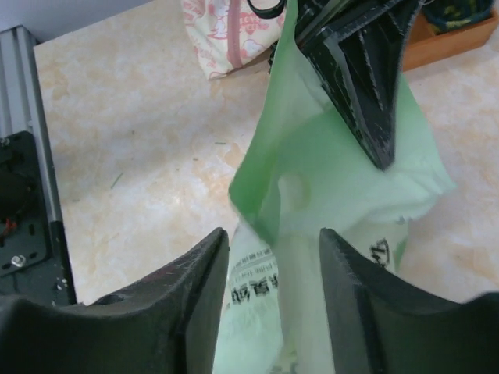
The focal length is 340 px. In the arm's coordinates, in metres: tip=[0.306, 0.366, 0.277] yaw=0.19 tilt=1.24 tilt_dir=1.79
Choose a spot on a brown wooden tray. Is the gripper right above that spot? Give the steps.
Brown wooden tray: at (429, 48)
Spot straight below the gripper: (293, 288)
Offset right in the image ~ 0.180 m
Offset up in the image ~ 0.293 m
Image right, in the arm's axes = (cos(yaw), sin(yaw)) = (cos(0.19), sin(0.19)) = (0.982, 0.189)
Image up, in the arm's axes = (-sin(yaw), cos(yaw)) = (-0.189, 0.982)
Move = offset right * image right + offset up * image up = 0.180 * (0.982, 0.189) + 0.293 * (-0.189, 0.982) = (0.121, 0.322) m
New position = tip + move = (0.306, 0.366) + (0.121, 0.322) = (0.427, 0.688) m
Length of the move = sqrt(0.121**2 + 0.322**2) = 0.344 m
Lined up (within 0.02 m)? 0.344 >= 0.02, so no
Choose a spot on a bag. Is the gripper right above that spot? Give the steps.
Bag: at (229, 34)
Spot straight below the gripper: (293, 288)
Offset right in the image ~ -0.079 m
Offset up in the image ~ 0.310 m
Image right, in the arm's axes = (cos(yaw), sin(yaw)) = (cos(0.19), sin(0.19)) = (0.982, 0.189)
Image up, in the arm's axes = (-sin(yaw), cos(yaw)) = (-0.189, 0.982)
Move = offset right * image right + offset up * image up = -0.079 * (0.982, 0.189) + 0.310 * (-0.189, 0.982) = (-0.136, 0.289) m
New position = tip + move = (0.306, 0.366) + (-0.136, 0.289) = (0.170, 0.655) m
Length of the move = sqrt((-0.136)**2 + 0.289**2) = 0.319 m
Lined up (within 0.02 m)? 0.319 >= 0.02, so no
